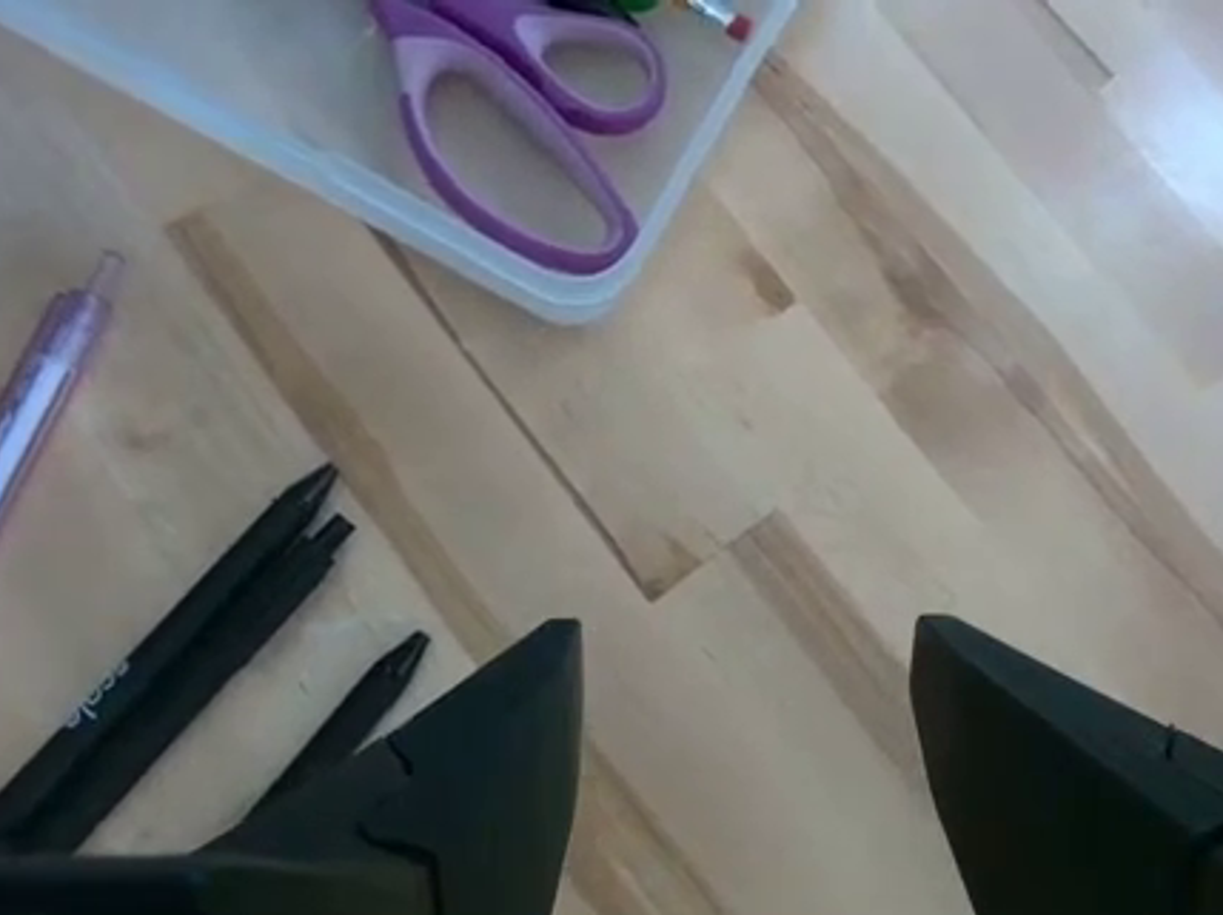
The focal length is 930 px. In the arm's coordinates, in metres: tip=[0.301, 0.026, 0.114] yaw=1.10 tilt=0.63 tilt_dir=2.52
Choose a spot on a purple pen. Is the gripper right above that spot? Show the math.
Purple pen: at (75, 317)
Where the gripper would land: (670, 716)
Gap right in the image ≈ -0.147 m
Gap up in the image ≈ 0.091 m
Image right, in the arm's axes = (cos(yaw), sin(yaw)) = (cos(1.10), sin(1.10)) = (0.454, 0.891)
Image up, in the arm's axes = (-sin(yaw), cos(yaw)) = (-0.891, 0.454)
Move = gap right · image right + gap up · image up = -0.147 · (0.454, 0.891) + 0.091 · (-0.891, 0.454) = (-0.148, -0.090) m
Target = tip + move = (0.301, 0.026) + (-0.148, -0.090) = (0.153, -0.064) m
Distance to move = √((-0.148)² + (-0.090)²) = 0.173 m
Lined up (within 0.02 m)? 0.173 ≥ 0.02, so no
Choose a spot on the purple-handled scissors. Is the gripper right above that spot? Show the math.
Purple-handled scissors: at (474, 55)
Where the gripper would land: (670, 716)
Gap right in the image ≈ -0.058 m
Gap up in the image ≈ 0.174 m
Image right, in the arm's axes = (cos(yaw), sin(yaw)) = (cos(1.10), sin(1.10)) = (0.454, 0.891)
Image up, in the arm's axes = (-sin(yaw), cos(yaw)) = (-0.891, 0.454)
Move = gap right · image right + gap up · image up = -0.058 · (0.454, 0.891) + 0.174 · (-0.891, 0.454) = (-0.181, 0.027) m
Target = tip + move = (0.301, 0.026) + (-0.181, 0.027) = (0.120, 0.053) m
Distance to move = √((-0.181)² + 0.027²) = 0.183 m
Lined up (within 0.02 m)? 0.183 ≥ 0.02, so no
